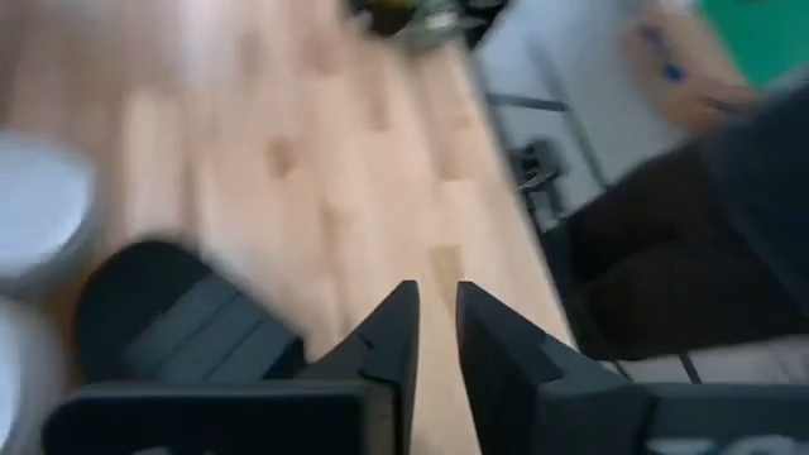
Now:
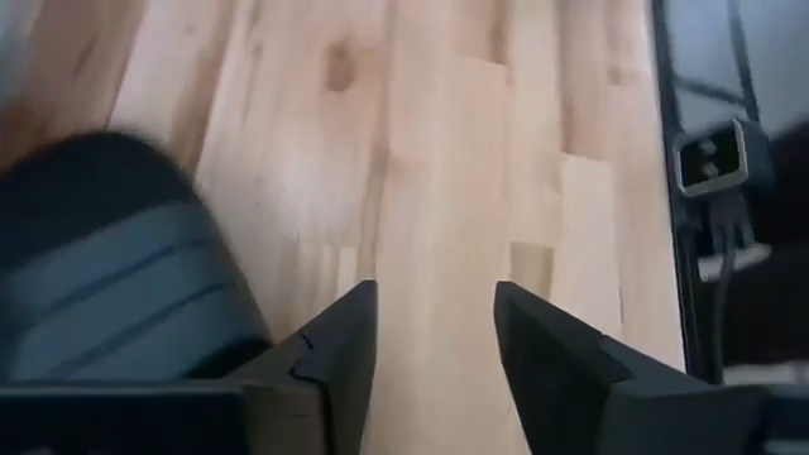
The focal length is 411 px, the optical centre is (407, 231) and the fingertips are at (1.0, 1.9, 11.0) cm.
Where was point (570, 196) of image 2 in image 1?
[453, 209]
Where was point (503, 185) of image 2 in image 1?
[409, 212]
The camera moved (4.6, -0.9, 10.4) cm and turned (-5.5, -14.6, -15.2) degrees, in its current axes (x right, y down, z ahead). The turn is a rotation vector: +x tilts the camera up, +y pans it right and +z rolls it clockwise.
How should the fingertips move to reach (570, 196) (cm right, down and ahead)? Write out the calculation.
Match in image 1: (453, 209)
Lens distortion: small
Corrected for the turn = (453, 209) rotated by (5.5, 14.6, 15.2) degrees = (574, 195)
Disparity in x = 574 − 570 = 4 px, too small to triangulate
Estimated depth ≈ 28.2 cm
Right of the camera = (x − centre x) × depth ÷ focal length = (570 − 407) × 28.2 ÷ 411 = 11.2 cm
Down from the camera = (y − centre y) × depth ÷ focal length = (196 − 231) × 28.2 ÷ 411 = -2.4 cm
From the fingertips = (right, down, depth) − fingertips = (11.2, -2.4, 28.2) − (1.0, 1.9, 11.0) = (10.2, -4.3, 17.2) cm
Between the fingers? no
